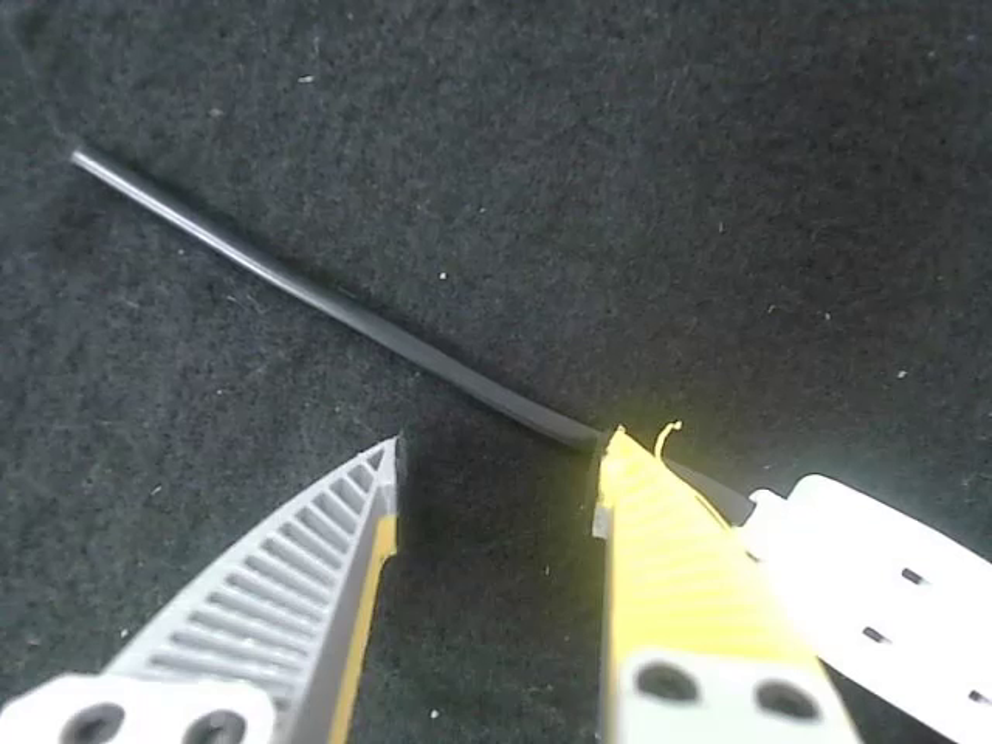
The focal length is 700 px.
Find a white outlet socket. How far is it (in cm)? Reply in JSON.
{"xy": [884, 595], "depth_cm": 11.8}
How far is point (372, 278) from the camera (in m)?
0.12
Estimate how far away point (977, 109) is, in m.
0.13
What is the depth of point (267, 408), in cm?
12.5
